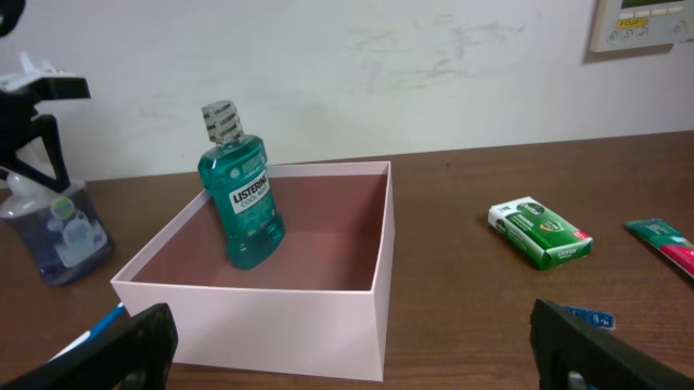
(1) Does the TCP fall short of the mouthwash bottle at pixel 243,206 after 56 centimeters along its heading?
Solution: no
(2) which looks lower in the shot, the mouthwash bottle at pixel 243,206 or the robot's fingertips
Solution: the robot's fingertips
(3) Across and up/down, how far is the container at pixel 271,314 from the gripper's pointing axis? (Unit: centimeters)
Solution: 5 centimeters left; 10 centimeters down
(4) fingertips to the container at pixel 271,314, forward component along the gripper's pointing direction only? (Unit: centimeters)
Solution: roughly 11 centimeters
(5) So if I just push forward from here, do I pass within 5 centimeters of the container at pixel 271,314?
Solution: no
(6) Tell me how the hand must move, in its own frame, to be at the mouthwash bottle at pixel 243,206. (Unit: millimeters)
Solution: 104 millimeters left; 89 millimeters down; 248 millimeters forward
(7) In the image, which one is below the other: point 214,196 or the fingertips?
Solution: the fingertips
